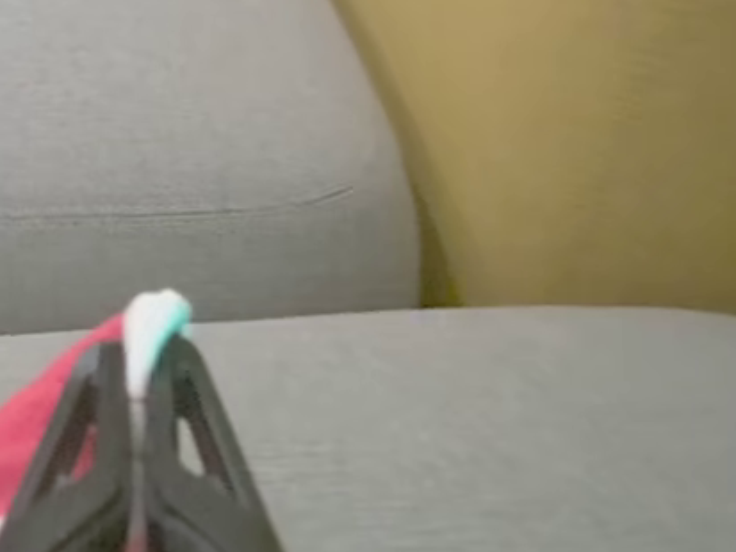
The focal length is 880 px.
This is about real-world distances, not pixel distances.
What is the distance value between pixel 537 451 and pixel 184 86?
0.27 meters

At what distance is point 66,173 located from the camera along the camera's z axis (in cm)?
41.3

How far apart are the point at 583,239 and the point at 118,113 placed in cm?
24.1

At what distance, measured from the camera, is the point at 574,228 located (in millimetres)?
477

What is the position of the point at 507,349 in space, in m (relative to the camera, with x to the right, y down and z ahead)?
(0.049, 0.028, 0.348)

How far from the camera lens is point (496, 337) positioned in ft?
1.17

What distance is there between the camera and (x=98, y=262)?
1.362 feet

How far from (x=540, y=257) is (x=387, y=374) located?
19.5 cm

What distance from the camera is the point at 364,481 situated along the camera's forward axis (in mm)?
276

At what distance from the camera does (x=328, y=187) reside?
466 millimetres

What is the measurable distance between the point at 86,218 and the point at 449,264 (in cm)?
22.6

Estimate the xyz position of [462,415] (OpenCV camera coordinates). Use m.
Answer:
(0.030, 0.047, 0.310)

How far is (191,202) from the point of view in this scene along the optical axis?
434mm

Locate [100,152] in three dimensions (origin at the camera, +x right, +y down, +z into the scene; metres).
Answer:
(-0.131, -0.062, 0.423)

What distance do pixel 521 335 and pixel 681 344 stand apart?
2.49 inches

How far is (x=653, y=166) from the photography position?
44.7cm

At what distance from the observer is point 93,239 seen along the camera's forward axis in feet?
1.36

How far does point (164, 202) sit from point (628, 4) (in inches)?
8.63
